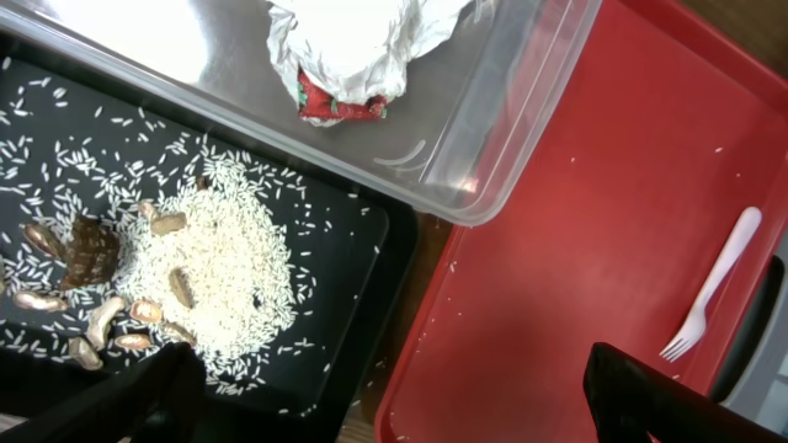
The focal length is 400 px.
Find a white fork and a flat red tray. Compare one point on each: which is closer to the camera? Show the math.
White fork: at (714, 283), depth ≈ 36.2 cm
Flat red tray: at (554, 309), depth ≈ 32.7 cm
Depths: 32.7 < 36.2
Closer: flat red tray
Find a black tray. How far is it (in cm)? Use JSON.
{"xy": [360, 286], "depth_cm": 28.8}
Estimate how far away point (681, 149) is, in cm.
33.5
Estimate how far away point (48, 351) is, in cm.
24.5
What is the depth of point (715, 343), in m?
0.368
